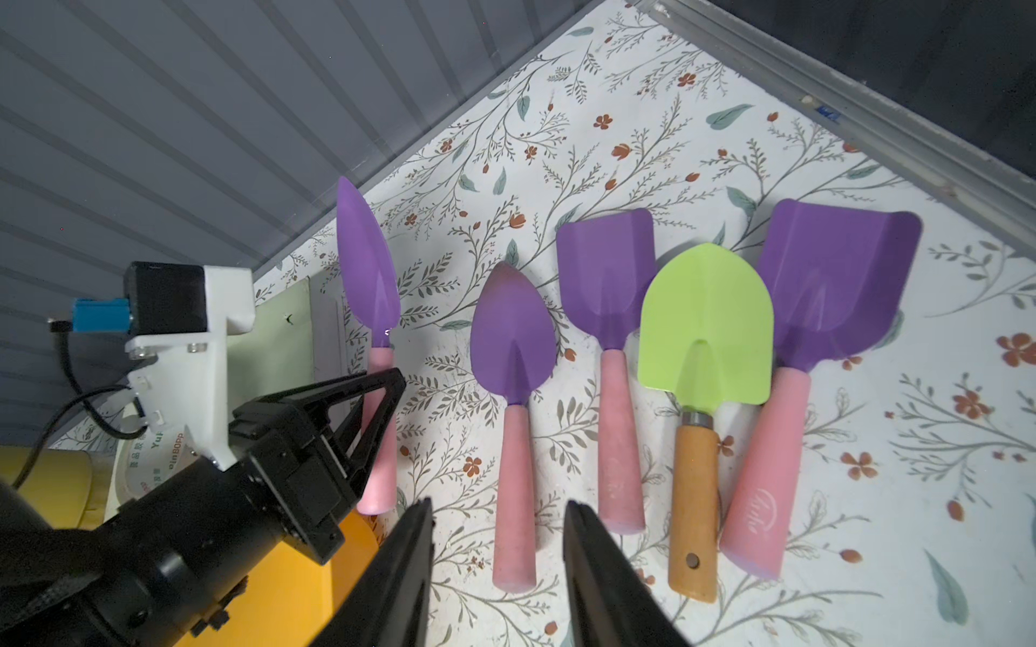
**Question:** Which of the image's two halves, left or right, should you print if you want the pink handle seen at x=753, y=540 out of the print?
[1] left
[2] right
**Answer:** 1

**Question:** If the gripper ignored the item closer to the image's bottom edge, which of the shovel seen at x=707, y=322 or the pink handle seen at x=753, y=540 would it pick?
[1] the shovel
[2] the pink handle
**Answer:** 1

